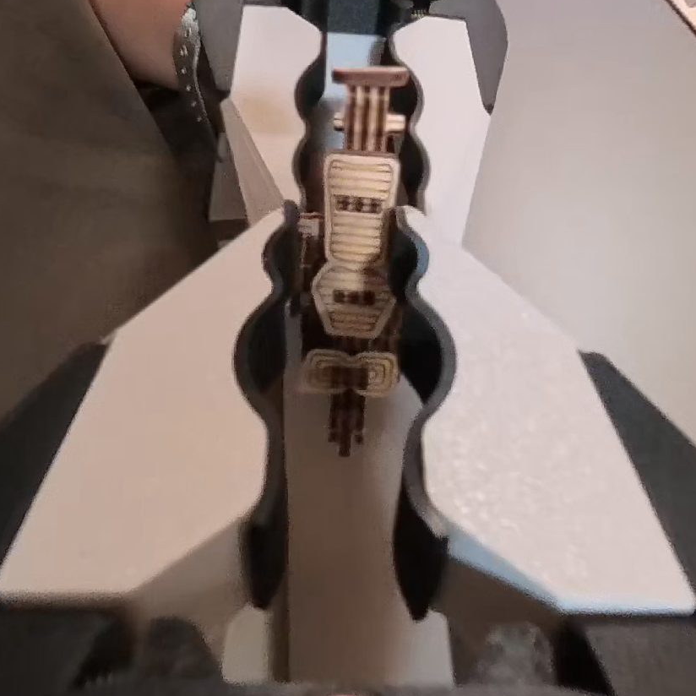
> Estimate the camera's range to pixel (513, 339). Give it in metres.
0.096
> How far back from the lens is pixel (556, 570)? Give it in metres.
0.069
> Distance between pixel (556, 570) and pixel (543, 192) please
Give it in metres.
0.278
> Determine whether pixel (272, 224) or pixel (358, 600) is closer to the camera.
pixel (272, 224)
> What's the front-to-back distance from pixel (192, 337) to pixel (543, 192), relative to the camera? Give it in metres.
0.223
> How far away does pixel (92, 336) sit from the point where this was shot? Give it in metres.
0.260
> Taking depth into account, what's the distance between pixel (92, 336) and pixel (272, 224)? Give it in metres.
0.163
